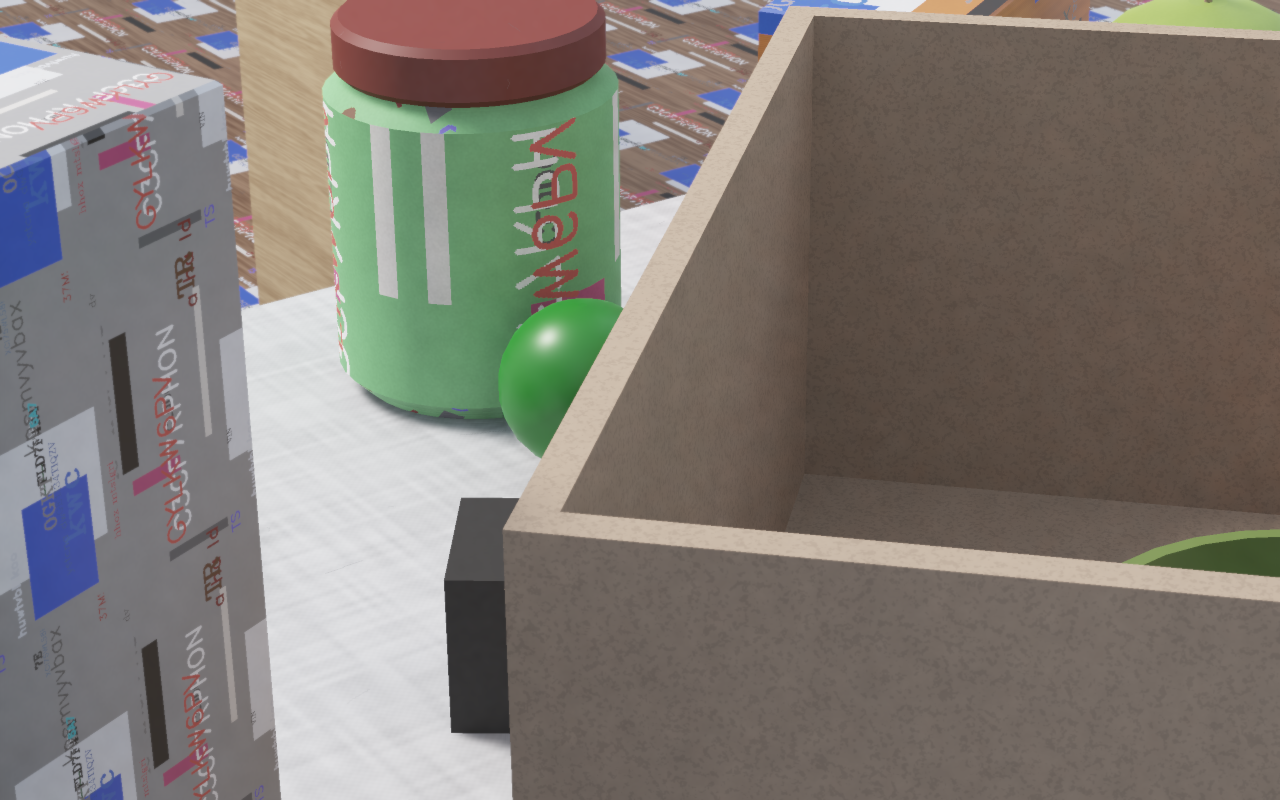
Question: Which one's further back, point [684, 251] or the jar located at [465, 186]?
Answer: the jar located at [465, 186]

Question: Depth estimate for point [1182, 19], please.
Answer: 748 mm

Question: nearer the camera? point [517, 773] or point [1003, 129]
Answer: point [517, 773]

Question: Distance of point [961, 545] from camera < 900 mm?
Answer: yes

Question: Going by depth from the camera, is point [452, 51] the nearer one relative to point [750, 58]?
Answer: yes

